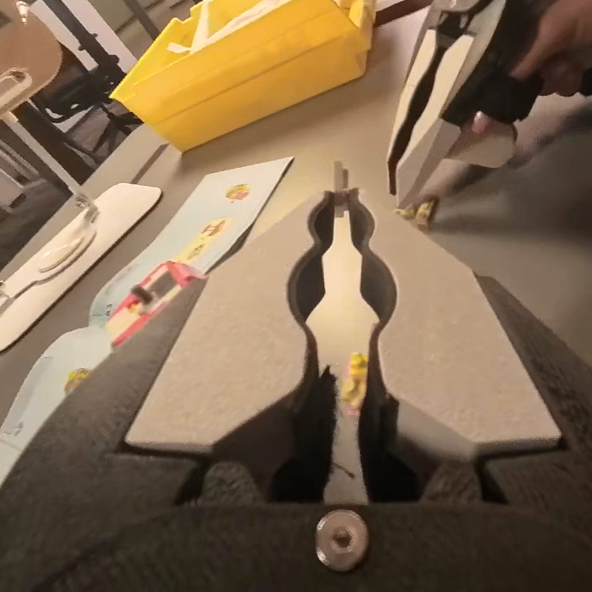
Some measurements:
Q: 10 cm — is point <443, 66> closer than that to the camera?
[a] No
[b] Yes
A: a
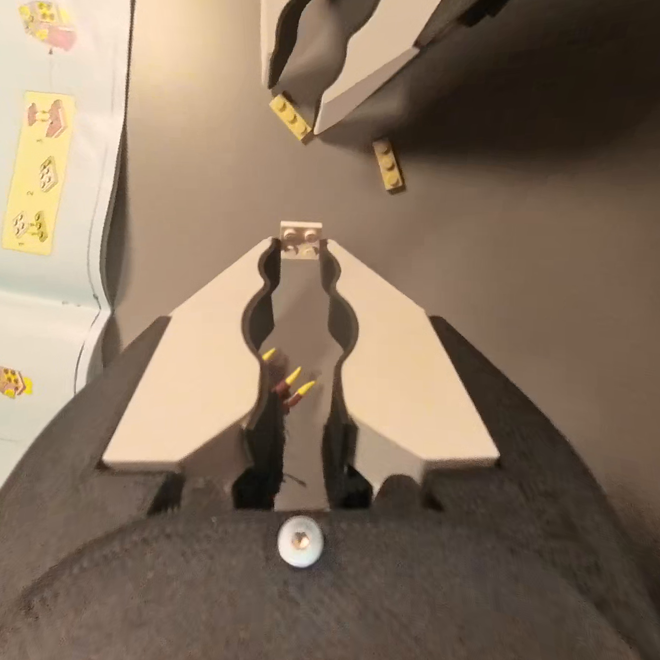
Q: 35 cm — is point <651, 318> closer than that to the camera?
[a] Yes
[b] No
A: a
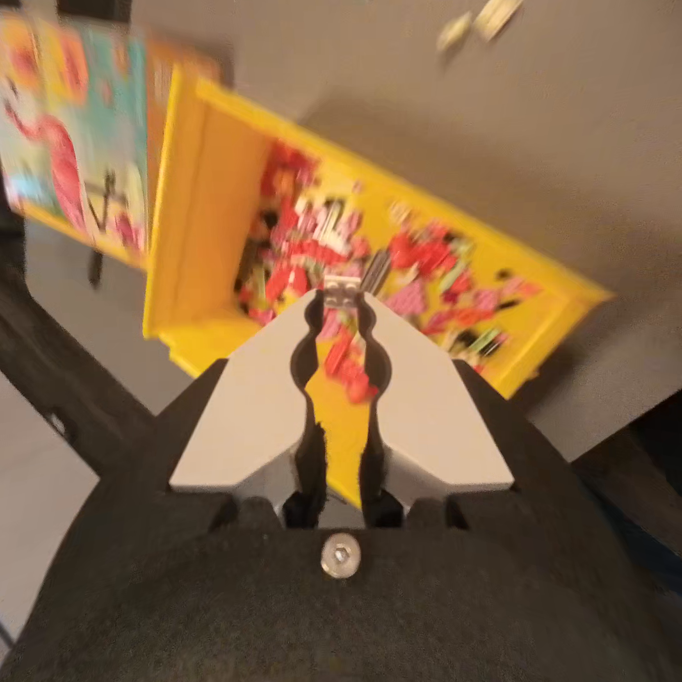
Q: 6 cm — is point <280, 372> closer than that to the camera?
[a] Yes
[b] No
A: b
